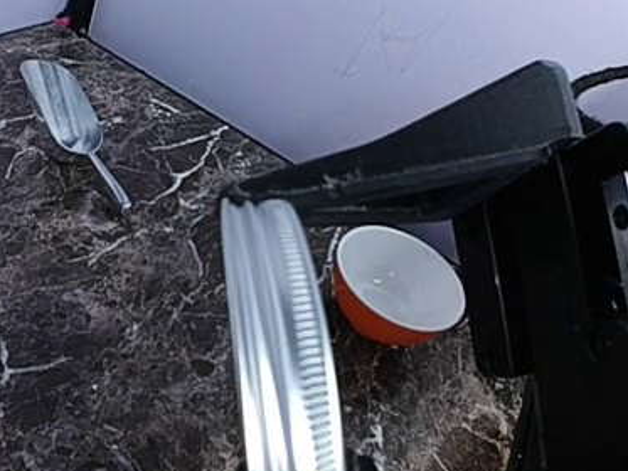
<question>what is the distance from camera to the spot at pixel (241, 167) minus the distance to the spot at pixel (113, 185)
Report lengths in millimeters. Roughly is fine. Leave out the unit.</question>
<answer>129</answer>
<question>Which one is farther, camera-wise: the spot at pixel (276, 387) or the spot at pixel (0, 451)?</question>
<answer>spot at pixel (0, 451)</answer>
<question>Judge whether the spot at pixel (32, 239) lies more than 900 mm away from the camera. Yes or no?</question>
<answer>no</answer>
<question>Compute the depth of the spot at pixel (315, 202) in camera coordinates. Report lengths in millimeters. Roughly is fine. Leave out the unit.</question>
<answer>118</answer>
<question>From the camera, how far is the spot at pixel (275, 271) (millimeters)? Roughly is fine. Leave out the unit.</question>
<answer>80</answer>
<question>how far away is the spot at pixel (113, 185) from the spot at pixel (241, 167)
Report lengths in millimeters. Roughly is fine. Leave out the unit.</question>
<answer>163</answer>
